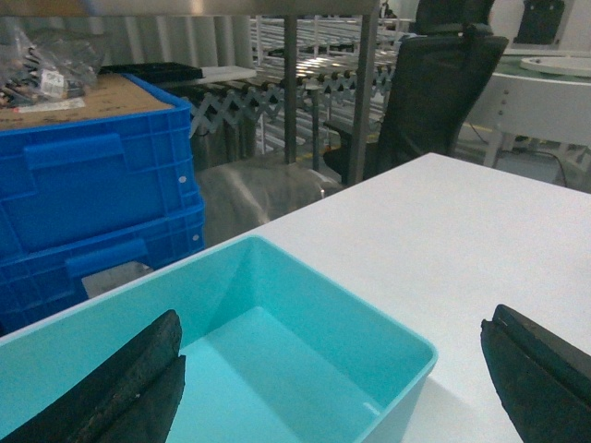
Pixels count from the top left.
For alignment with the blue box near (294,360), how should the TCP move sideways and vertically in the tool frame, in inches? Answer in a sentence. Answer: Shift 0.7 inches to the left and 9.5 inches down.
What's the forward offset of the blue box near (294,360) from the fingertips along the tool axis, in inches? Answer in a sentence. Answer: It's 7.4 inches.
